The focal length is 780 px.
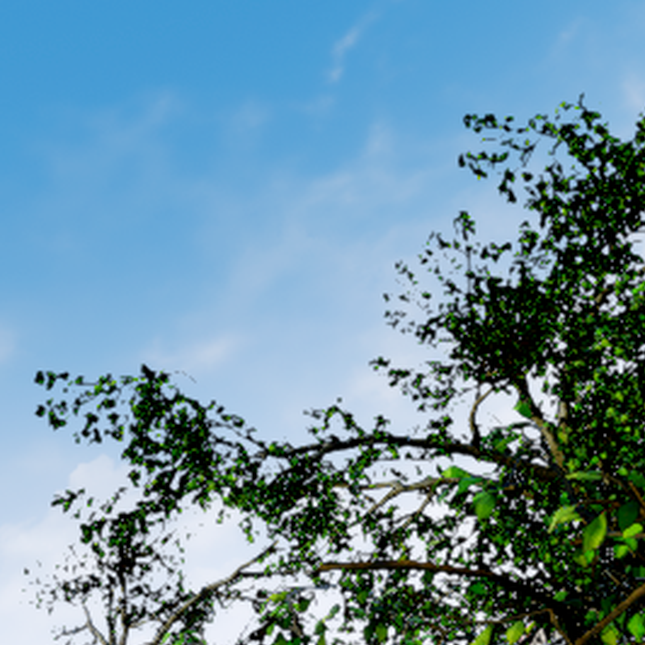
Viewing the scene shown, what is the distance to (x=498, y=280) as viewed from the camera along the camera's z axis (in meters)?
16.4

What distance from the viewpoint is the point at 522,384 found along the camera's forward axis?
1907cm

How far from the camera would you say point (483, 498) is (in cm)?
381

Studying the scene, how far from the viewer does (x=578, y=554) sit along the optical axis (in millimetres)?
3740
